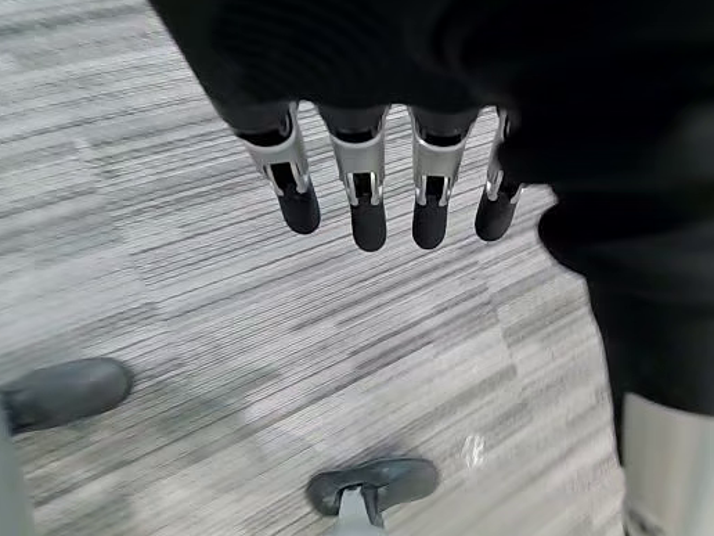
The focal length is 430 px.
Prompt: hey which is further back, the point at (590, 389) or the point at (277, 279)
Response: the point at (590, 389)

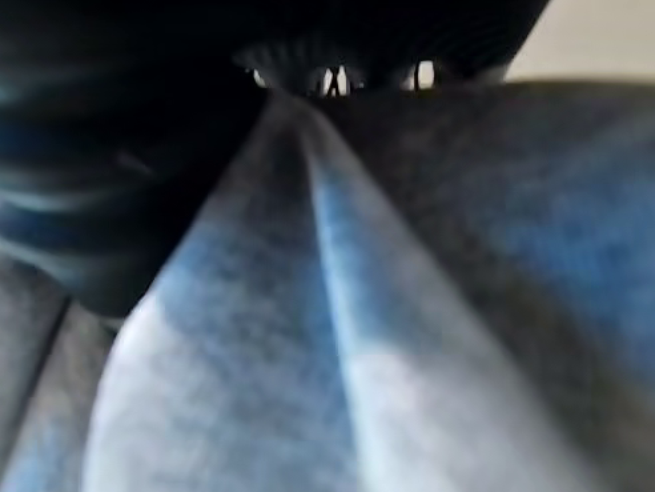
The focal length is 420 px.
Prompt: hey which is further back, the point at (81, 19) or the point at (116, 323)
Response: the point at (116, 323)

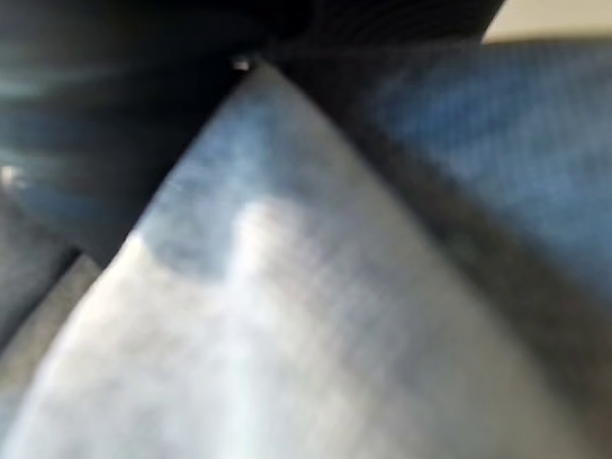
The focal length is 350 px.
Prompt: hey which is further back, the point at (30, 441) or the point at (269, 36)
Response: the point at (269, 36)

